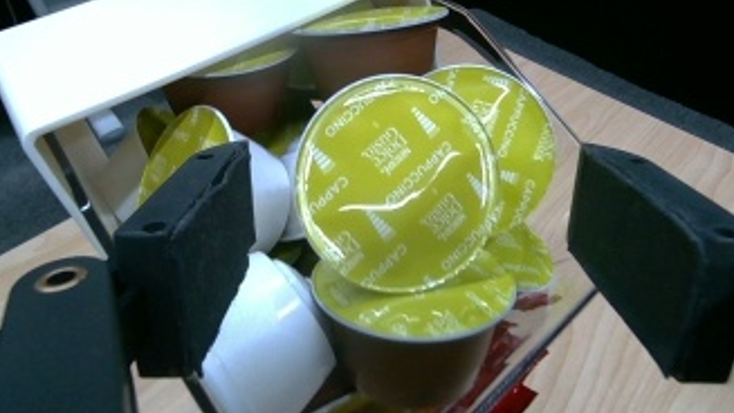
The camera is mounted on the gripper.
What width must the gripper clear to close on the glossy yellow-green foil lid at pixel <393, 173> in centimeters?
Measured across, the glossy yellow-green foil lid at pixel <393, 173> comes to 5.0 cm.
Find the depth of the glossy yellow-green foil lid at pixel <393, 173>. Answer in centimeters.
The glossy yellow-green foil lid at pixel <393, 173> lies at roughly 12.0 cm from the camera.
